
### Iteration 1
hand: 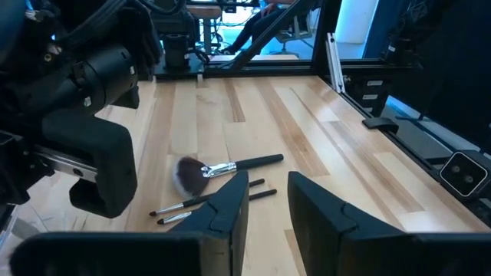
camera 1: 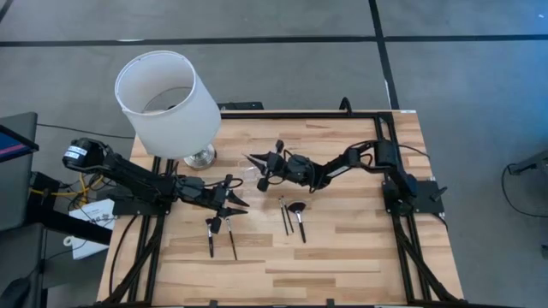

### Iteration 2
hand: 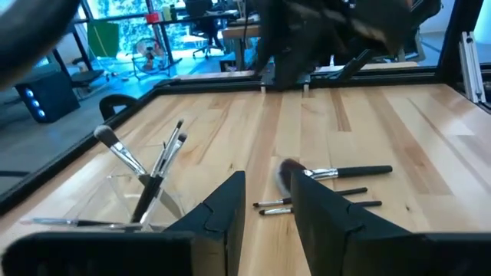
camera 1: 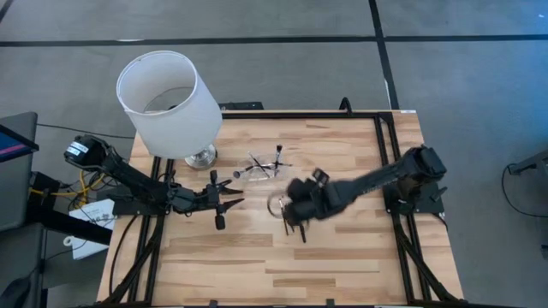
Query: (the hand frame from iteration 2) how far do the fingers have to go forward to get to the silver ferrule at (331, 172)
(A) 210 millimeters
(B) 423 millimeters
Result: A
